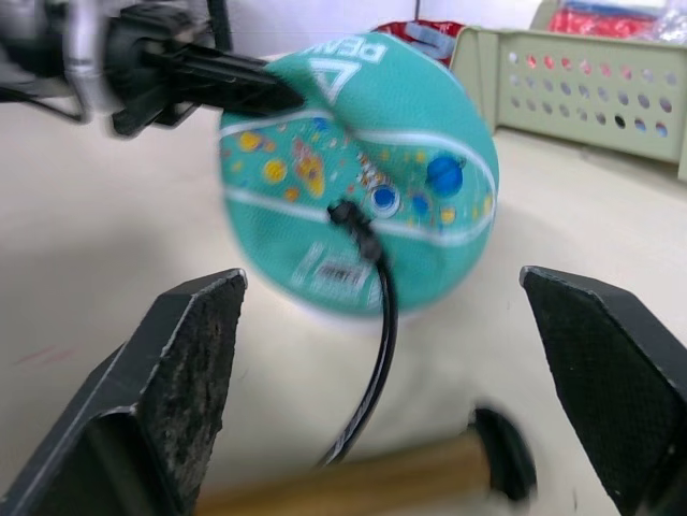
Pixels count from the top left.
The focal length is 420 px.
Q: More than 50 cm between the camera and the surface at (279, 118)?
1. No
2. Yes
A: 1.
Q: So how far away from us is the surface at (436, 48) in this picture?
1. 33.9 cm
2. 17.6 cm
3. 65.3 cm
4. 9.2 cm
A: 3.
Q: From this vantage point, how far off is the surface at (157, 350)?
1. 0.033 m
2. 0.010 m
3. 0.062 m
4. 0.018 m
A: 3.
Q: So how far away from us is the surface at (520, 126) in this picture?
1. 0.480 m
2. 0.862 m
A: 1.
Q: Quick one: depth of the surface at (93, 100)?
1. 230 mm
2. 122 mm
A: 1.
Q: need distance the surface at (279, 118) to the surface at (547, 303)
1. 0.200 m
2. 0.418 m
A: 1.
